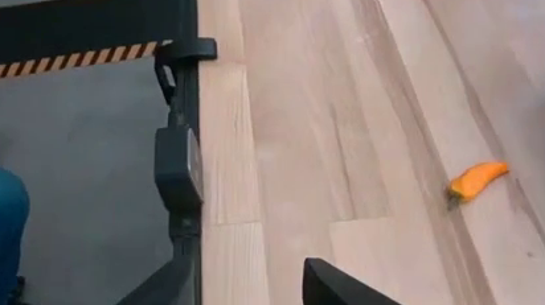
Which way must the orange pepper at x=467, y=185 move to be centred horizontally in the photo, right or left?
Left.

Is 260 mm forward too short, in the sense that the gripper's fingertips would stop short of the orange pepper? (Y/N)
N.

